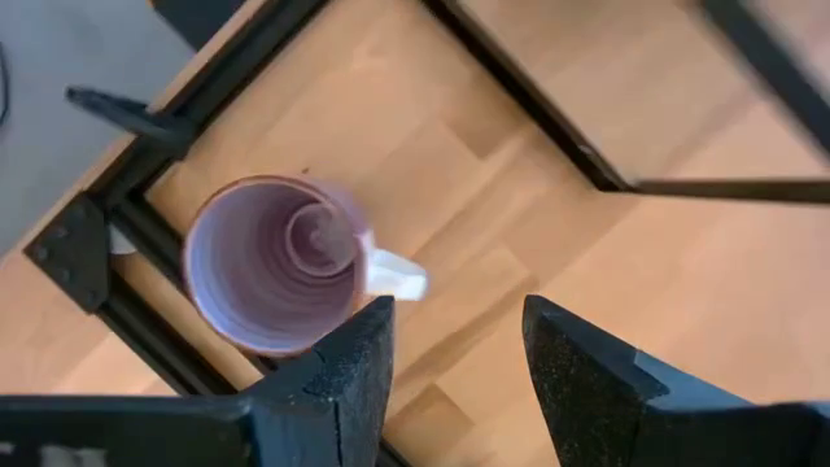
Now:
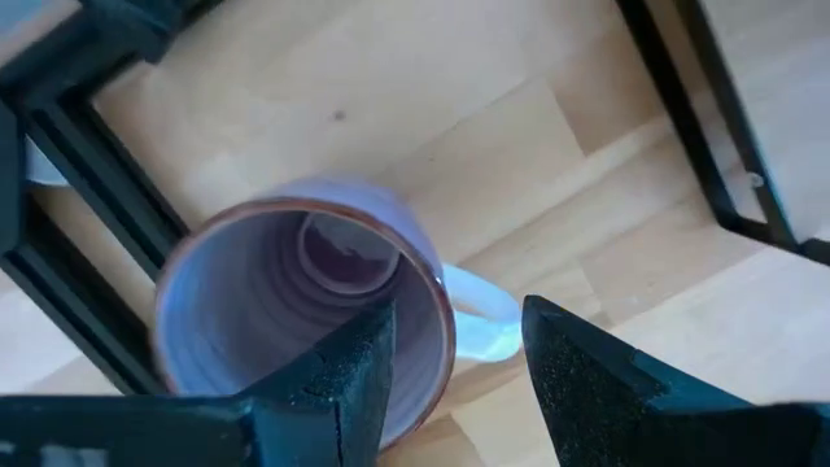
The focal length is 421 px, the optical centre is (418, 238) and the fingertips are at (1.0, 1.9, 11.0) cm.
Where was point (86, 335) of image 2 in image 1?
[160, 362]
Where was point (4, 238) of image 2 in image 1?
[99, 293]
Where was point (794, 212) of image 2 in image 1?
[618, 165]
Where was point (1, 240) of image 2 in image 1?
[98, 296]
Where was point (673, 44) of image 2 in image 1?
[517, 76]
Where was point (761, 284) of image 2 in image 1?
[648, 230]
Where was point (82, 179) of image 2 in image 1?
[145, 245]
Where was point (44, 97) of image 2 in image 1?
[118, 197]
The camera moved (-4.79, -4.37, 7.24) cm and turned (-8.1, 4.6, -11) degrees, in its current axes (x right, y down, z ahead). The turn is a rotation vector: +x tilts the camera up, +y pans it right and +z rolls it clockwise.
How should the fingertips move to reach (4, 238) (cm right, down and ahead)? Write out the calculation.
Match in image 1: (99, 293)
Lens distortion: small
Corrected for the turn = (99, 293) rotated by (8.1, -4.6, 11) degrees = (42, 166)
Parallax in y = 166 - 238 = -72 px
Pixels from centre = 166 - 238 = -72 px
Depth = (focal length * move down - pixels from centre * move ahead) / parallax = (421 * (-4.37) - (-72) * 7.24) / (-72) = (-1839.77 - (-521.28)) / (-72) = -1318.49 / (-72) = 18.3 cm
Right of the camera ~ -18.2 cm
Down from the camera ~ 0.0 cm
From the fingertips = (right, down, depth) - fingertips = (-18.2, 0.0, 18.3) - (1.0, 1.9, 11.0) = (-19.2, -1.9, 7.3) cm
Between the fingers? no
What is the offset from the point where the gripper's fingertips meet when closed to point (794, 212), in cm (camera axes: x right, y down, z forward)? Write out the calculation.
Match in image 1: (618, 165)
Lens distortion: small
Corrected for the turn = (618, 165) rotated by (8.1, -4.6, 11) degrees = (599, 143)
Parallax in x = 599 - 794 = -195 px
Pixels from centre = 599 - 418 = 181 px
Depth = (focal length * move right - pixels from centre * move ahead) / parallax = (421 * (-4.79) - 181 * 7.24) / (-195) = (-2016.59 - 1310.44) / (-195) = -3327.03 / (-195) = 17.1 cm
Right of the camera ~ 15.5 cm
Down from the camera ~ -1.1 cm
From the fingertips = (right, down, depth) - fingertips = (15.5, -1.1, 17.1) - (1.0, 1.9, 11.0) = (14.5, -3.0, 6.1) cm
Between the fingers? no
